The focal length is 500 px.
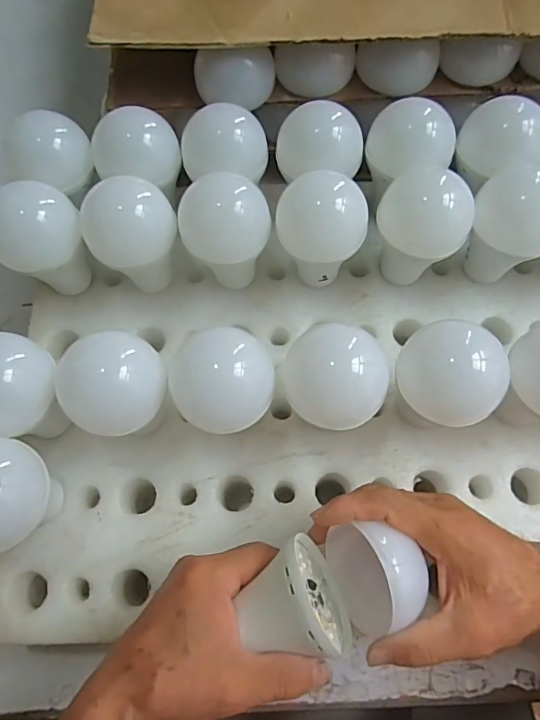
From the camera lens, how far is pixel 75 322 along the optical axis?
0.41m

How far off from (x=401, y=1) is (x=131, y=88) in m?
0.22

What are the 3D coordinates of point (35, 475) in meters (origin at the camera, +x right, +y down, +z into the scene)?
(-0.138, 0.068, 0.295)

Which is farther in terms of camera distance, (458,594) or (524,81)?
(524,81)

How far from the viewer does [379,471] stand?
0.36 m

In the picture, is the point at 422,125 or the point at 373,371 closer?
the point at 373,371

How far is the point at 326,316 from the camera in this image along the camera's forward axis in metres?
0.41

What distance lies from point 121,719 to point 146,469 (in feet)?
0.51

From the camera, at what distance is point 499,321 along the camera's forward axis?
408mm

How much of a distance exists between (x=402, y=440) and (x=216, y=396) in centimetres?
15.1

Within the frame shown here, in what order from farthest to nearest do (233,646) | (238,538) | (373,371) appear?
(238,538)
(373,371)
(233,646)

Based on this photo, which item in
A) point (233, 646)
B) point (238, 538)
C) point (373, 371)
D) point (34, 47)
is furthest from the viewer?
point (34, 47)

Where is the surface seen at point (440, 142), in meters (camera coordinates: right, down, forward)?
(0.127, -0.162, 0.372)

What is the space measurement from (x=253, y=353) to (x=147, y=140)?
0.19 metres

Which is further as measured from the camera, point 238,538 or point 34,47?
point 34,47

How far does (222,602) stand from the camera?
0.885 feet

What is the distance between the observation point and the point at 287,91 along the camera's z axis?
0.41m

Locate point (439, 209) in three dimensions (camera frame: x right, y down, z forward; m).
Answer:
(0.117, -0.104, 0.346)

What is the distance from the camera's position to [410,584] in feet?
0.90

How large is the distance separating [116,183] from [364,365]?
0.705 ft

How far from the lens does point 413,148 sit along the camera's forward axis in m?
0.36

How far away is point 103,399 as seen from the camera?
297 mm

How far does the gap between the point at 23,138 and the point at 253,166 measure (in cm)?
17.3
